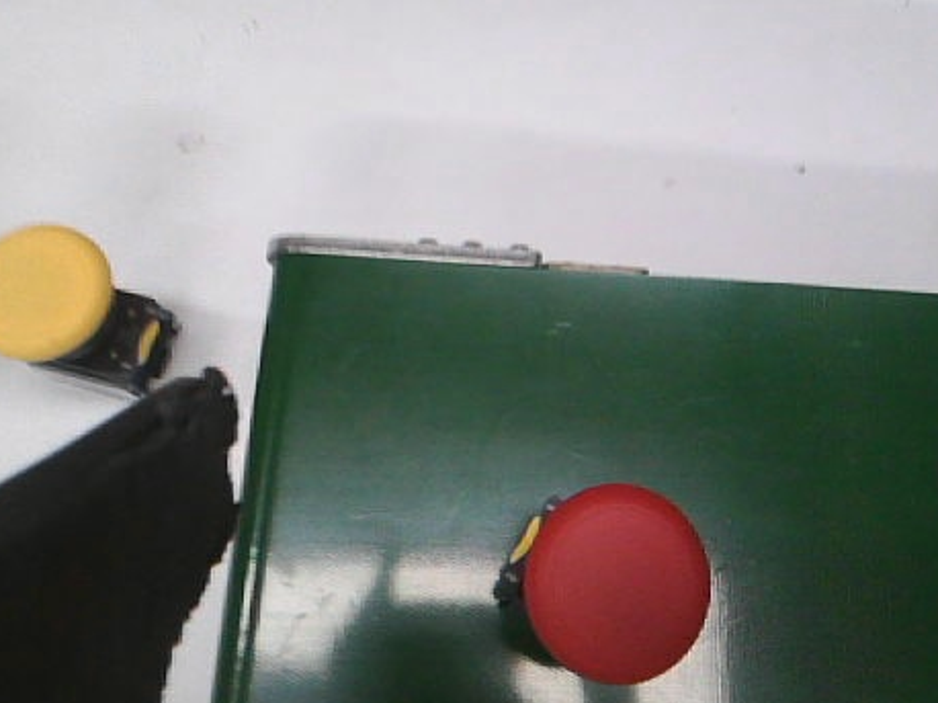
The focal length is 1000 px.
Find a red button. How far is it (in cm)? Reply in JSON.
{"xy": [615, 581], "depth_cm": 17.5}
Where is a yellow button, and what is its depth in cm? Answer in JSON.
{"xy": [37, 298], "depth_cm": 26.9}
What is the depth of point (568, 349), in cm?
28.8
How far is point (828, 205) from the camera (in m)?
0.39
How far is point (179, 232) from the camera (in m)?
0.35
